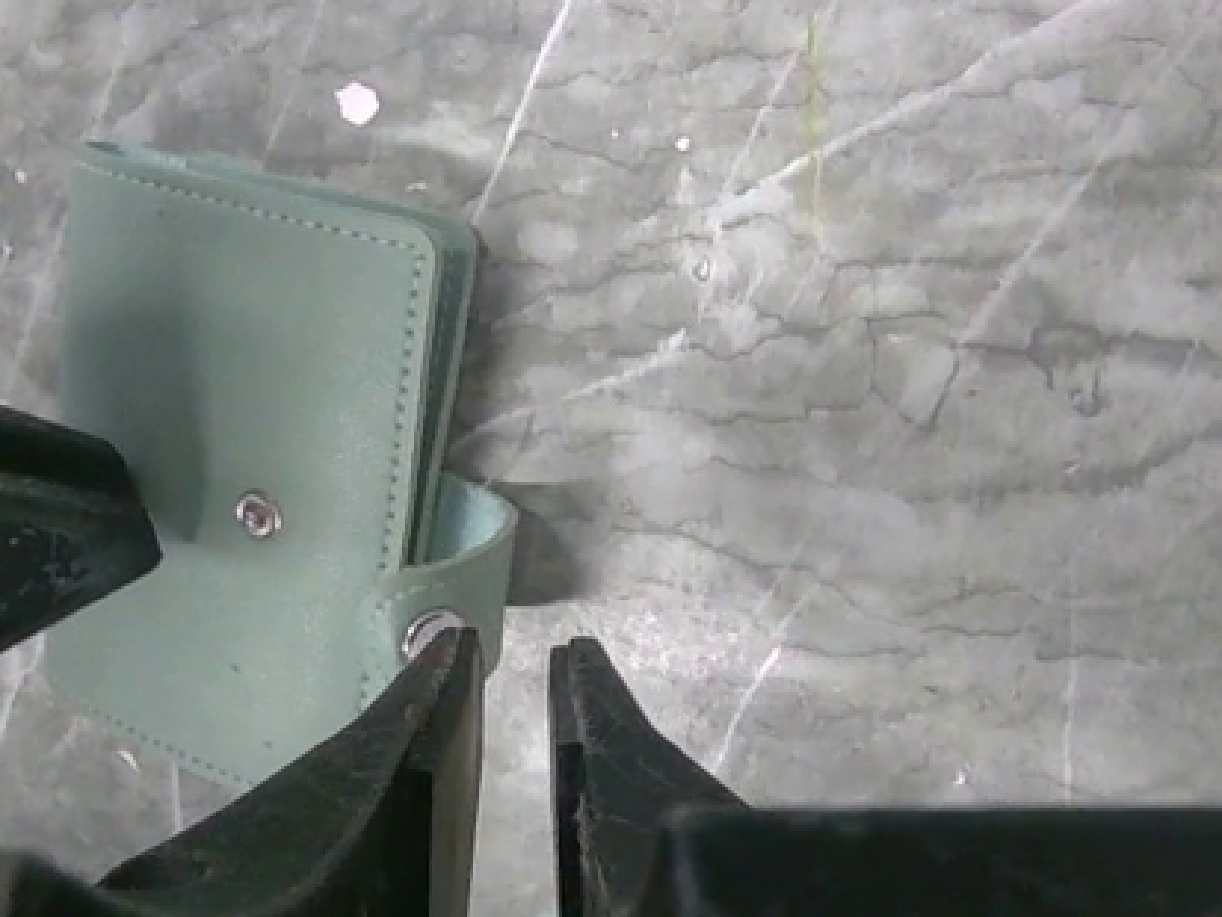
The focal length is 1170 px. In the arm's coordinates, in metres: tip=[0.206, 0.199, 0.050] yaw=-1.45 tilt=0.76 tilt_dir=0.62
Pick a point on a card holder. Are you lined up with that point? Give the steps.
Card holder: pixel (264, 329)
Spot straight below the gripper: (647, 567)
Gap right in the image ≈ -0.057 m
Gap up in the image ≈ 0.036 m
Image right, in the arm's axes = (cos(yaw), sin(yaw)) = (cos(-1.45), sin(-1.45)) = (0.121, -0.993)
Image up, in the arm's axes = (-sin(yaw), cos(yaw)) = (0.993, 0.121)
Move = gap right × image right + gap up × image up = -0.057 × (0.121, -0.993) + 0.036 × (0.993, 0.121) = (0.029, 0.061) m
Goal = tip + move = (0.206, 0.199) + (0.029, 0.061) = (0.235, 0.260) m
Distance to move = √(0.029² + 0.061²) = 0.068 m
Lined up (within 0.02 m)? 0.068 ≥ 0.02, so no
